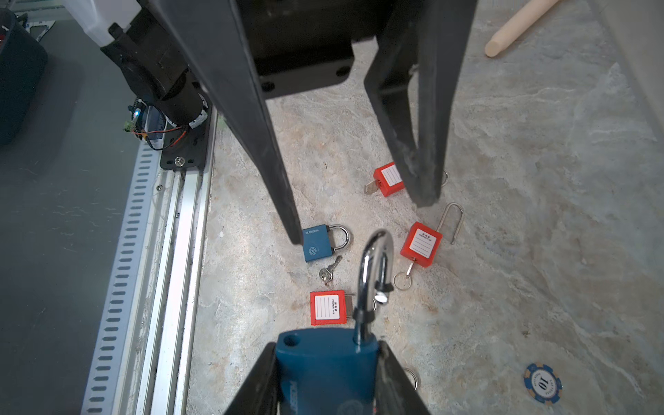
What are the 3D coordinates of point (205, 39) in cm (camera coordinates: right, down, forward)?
(-3.0, -4.6, 6.2)

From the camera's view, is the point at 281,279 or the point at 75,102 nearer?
the point at 281,279

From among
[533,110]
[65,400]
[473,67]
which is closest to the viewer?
[65,400]

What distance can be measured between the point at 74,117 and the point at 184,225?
0.309 metres

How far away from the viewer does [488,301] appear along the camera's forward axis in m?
0.309

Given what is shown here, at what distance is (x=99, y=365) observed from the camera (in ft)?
1.009

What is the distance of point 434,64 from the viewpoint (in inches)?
3.02

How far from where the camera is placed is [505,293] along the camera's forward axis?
311 mm

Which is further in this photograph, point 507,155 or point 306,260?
point 507,155

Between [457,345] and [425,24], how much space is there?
0.333 meters

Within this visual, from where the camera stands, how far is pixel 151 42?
0.928 ft

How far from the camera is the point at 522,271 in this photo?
12.50 inches

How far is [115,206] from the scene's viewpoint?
0.371 meters

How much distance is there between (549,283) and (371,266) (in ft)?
1.227

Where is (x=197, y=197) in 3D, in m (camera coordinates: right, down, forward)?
(-0.196, -0.038, 0.375)

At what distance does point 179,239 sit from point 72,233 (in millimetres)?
172

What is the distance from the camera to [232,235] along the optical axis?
35.3 centimetres

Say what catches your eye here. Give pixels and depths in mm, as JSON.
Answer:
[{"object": "poker chip", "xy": [542, 382], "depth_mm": 279}, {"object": "blue padlock", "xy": [327, 367], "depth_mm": 76}, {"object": "key", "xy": [329, 270], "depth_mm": 329}]
